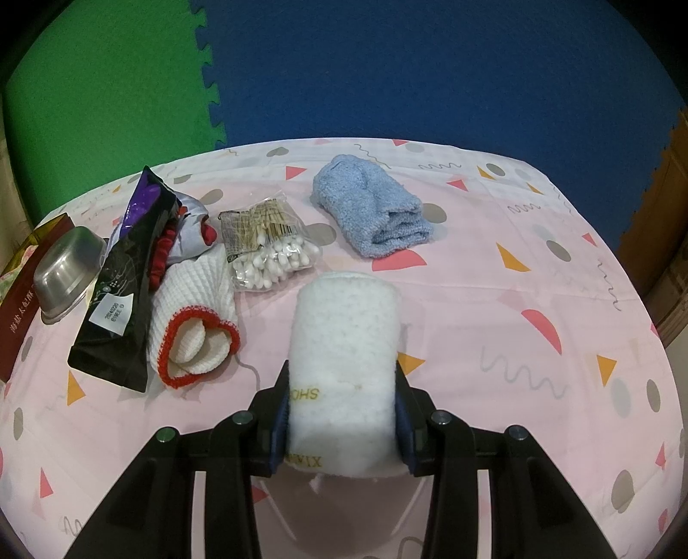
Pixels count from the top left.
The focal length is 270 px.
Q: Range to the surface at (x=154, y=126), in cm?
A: 30.9 cm
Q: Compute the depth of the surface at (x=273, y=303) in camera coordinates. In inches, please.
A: 6.1 in
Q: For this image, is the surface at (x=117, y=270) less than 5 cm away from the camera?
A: No
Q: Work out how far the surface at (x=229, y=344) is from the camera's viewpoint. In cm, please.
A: 12.8 cm
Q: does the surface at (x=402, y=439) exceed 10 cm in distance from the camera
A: No
